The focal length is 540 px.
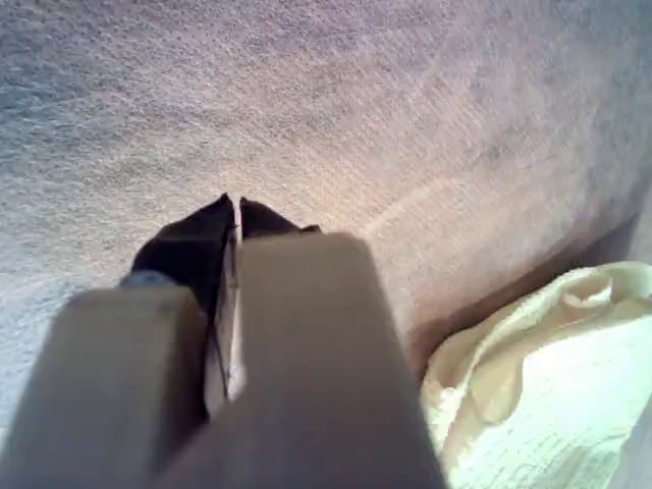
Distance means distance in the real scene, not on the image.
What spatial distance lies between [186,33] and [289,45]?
0.020 m

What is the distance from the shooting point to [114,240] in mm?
90

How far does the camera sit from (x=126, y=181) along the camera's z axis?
88mm

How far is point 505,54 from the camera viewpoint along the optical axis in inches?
5.39

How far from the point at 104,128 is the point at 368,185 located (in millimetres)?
61

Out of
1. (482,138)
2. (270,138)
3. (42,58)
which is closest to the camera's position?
(42,58)

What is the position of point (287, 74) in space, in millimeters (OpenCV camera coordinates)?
(-3, -33, 99)

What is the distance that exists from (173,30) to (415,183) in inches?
2.80

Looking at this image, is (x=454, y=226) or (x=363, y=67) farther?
(x=454, y=226)

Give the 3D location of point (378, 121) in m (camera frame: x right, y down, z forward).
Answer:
(0.016, -0.029, 0.118)

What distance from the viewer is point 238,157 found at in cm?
9.9

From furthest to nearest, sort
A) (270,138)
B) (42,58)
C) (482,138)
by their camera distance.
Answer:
(482,138), (270,138), (42,58)

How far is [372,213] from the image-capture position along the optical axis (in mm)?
127

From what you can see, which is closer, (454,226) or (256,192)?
(256,192)

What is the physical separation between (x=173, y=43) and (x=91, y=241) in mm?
35

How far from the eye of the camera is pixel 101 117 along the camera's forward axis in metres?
0.082

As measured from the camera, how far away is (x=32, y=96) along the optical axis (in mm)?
75

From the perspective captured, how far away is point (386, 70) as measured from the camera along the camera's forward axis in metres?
0.114

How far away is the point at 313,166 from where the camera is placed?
111 mm

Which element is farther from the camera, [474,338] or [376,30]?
[474,338]

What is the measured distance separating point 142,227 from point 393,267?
0.071 meters

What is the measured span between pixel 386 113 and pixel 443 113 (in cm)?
2.0

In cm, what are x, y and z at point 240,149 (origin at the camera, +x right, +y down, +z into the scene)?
(-1.2, -1.9, 9.9)
